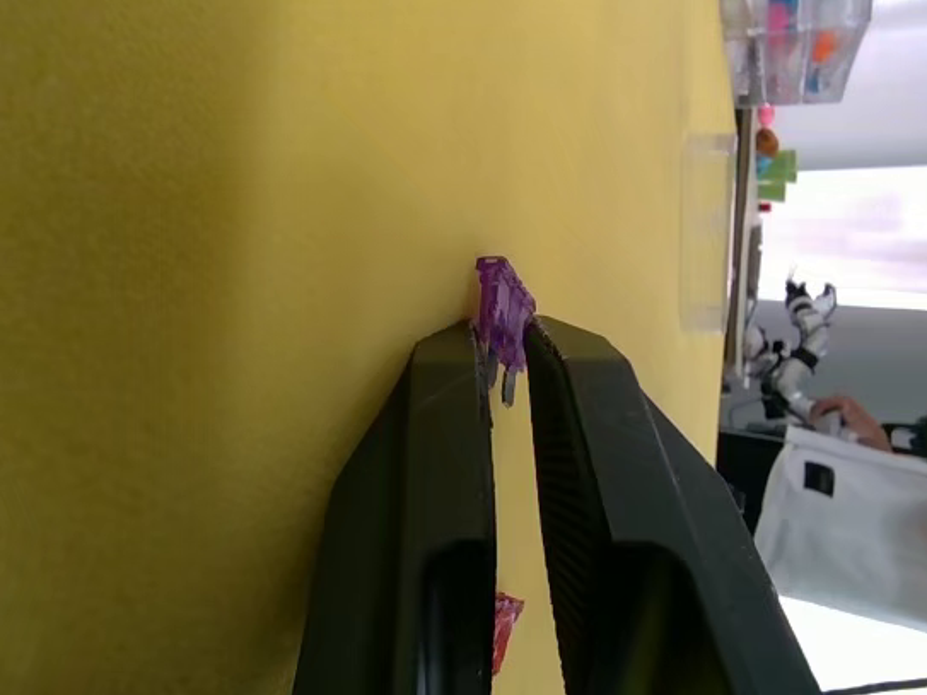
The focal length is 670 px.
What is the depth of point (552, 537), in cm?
7.6
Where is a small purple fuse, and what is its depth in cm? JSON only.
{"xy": [507, 308], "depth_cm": 10.1}
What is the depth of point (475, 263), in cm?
10.6
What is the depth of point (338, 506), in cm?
6.9
